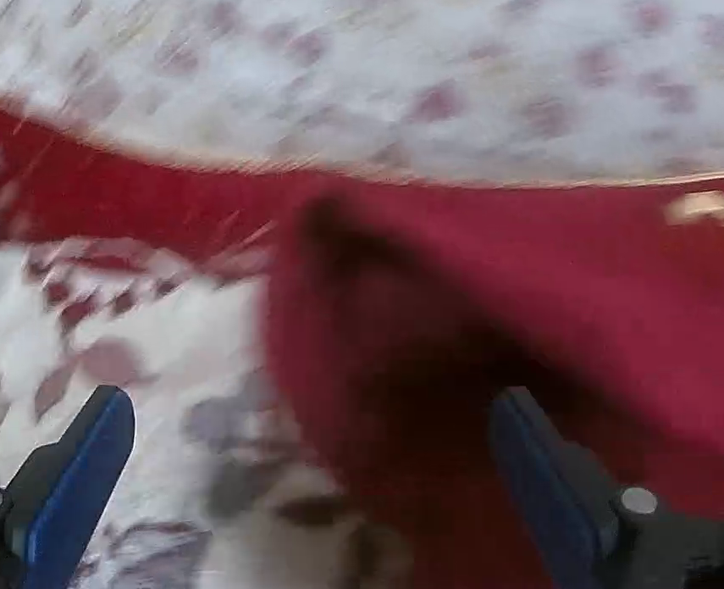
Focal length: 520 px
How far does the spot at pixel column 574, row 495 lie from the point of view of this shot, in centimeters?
7.9 cm
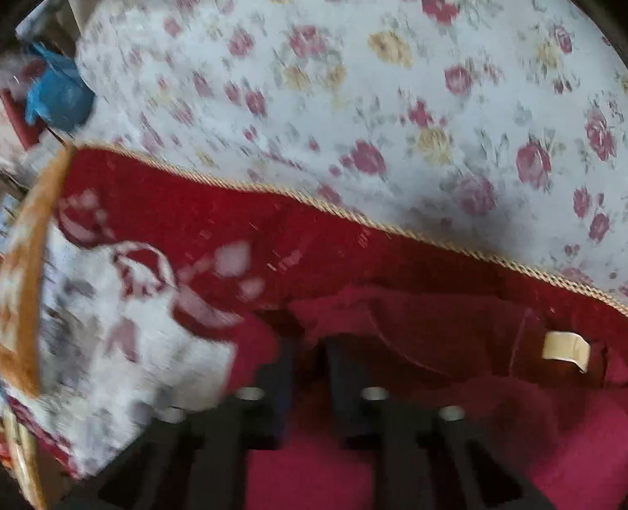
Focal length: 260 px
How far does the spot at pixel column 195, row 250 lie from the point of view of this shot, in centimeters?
21.9 cm
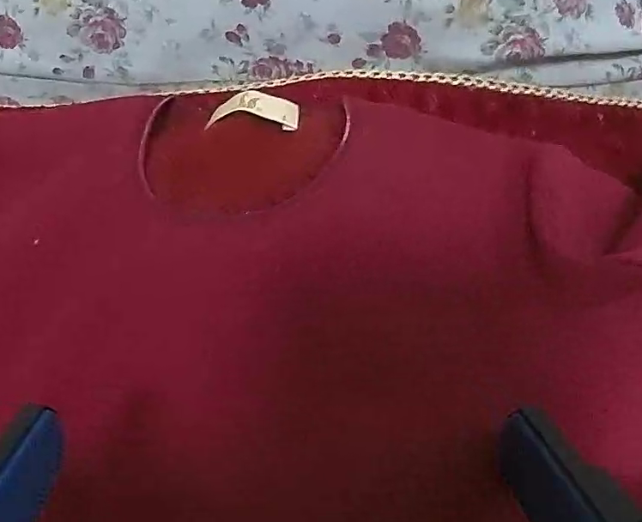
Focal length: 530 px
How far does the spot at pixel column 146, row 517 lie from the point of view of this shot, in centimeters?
11.8 cm
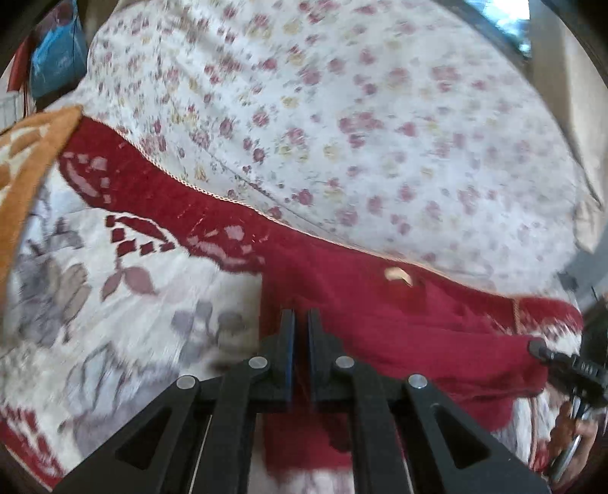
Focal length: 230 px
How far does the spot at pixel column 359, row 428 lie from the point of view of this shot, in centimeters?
4.7 cm
